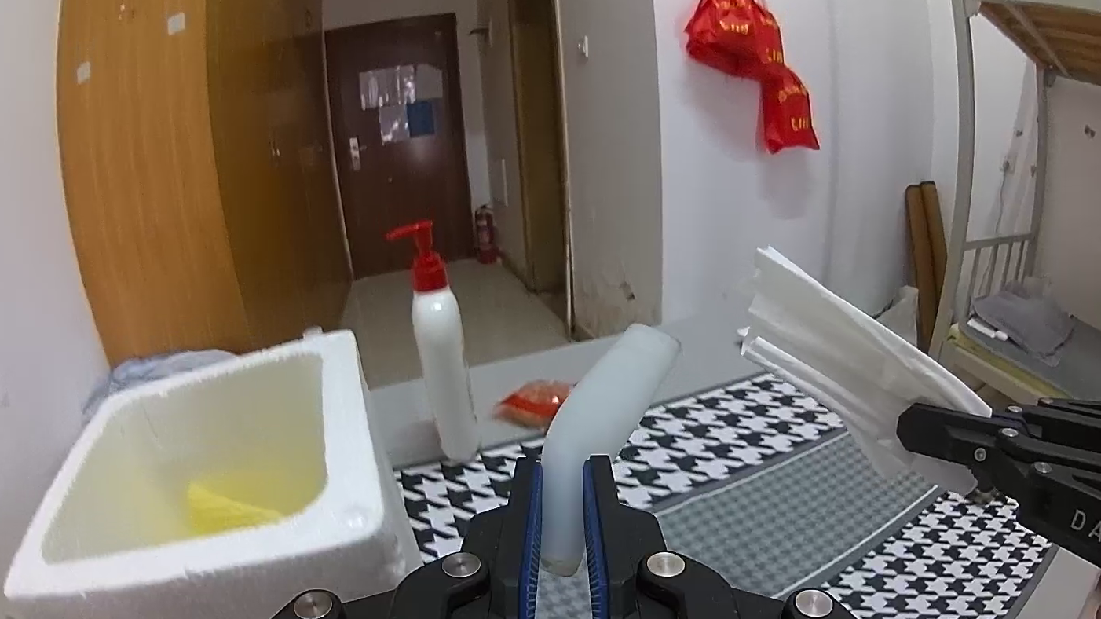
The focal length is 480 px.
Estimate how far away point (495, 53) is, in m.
2.794
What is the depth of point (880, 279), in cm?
184.8
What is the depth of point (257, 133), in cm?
139.6
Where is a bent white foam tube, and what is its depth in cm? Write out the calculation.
Location: (611, 400)
Edges: (550, 426), (614, 456)
Size in the image = sqrt((614 - 550)**2 + (456 - 426)**2) = 71 px
Actual size ~ 2.0 cm
Depth = focal length * actual size / size in the image = 480 * 2.0 / 71 = 13.5 cm
